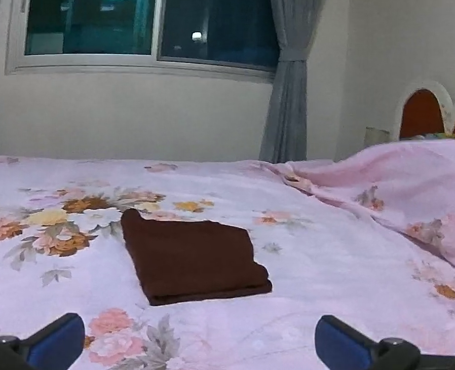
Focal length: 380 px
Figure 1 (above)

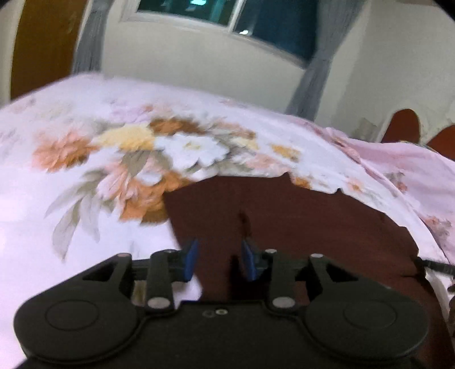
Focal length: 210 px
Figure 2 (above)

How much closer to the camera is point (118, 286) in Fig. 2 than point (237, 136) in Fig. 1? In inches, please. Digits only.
87.2
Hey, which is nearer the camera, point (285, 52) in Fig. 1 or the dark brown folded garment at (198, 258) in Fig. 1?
dark brown folded garment at (198, 258) in Fig. 1
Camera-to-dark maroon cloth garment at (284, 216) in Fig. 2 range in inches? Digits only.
10.1
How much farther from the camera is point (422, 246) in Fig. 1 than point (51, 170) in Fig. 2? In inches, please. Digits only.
25.1
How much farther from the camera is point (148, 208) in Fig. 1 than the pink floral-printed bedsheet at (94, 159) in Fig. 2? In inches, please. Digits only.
25.8
